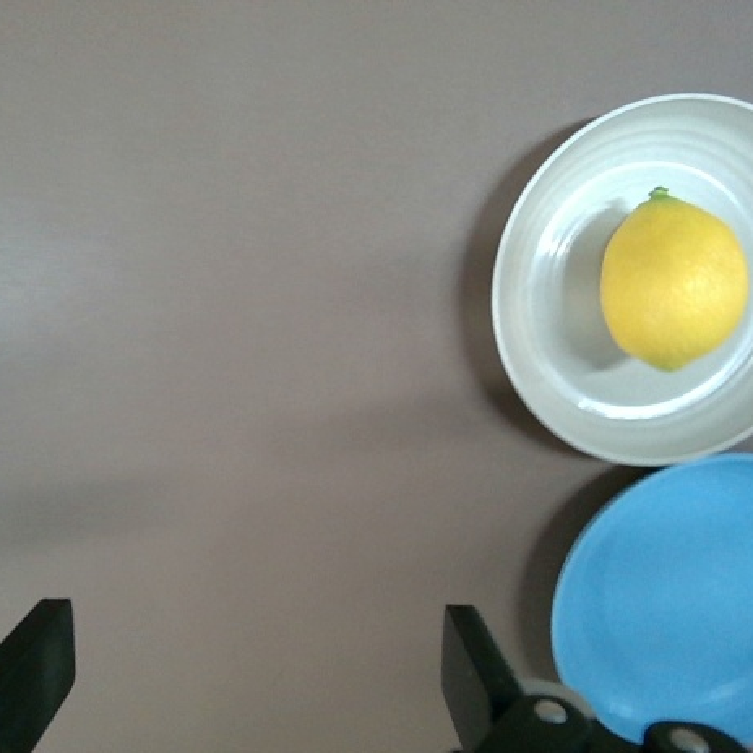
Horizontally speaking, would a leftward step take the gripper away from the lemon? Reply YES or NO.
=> YES
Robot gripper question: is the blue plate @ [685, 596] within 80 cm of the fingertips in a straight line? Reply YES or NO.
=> YES
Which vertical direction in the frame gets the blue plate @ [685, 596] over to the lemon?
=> Up
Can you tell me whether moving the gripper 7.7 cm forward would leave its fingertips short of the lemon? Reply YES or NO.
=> YES
